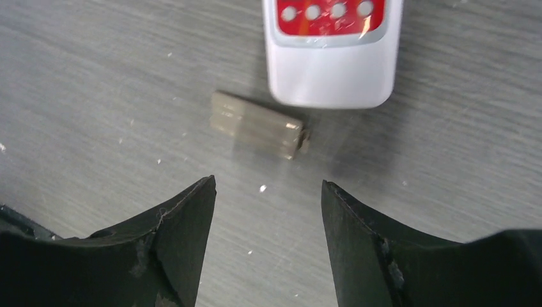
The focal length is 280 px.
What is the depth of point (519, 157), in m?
0.12
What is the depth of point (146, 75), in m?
0.17
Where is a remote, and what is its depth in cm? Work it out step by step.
Pixel: (332, 38)
Endpoints: (266, 54), (396, 54)
Size in the image = 396 - 266 = 130 px
True size ≈ 5.3 cm
Distance = focal length · true size / size in the image = 280 · 5.3 / 130 = 11.4 cm
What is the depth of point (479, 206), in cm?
13.4
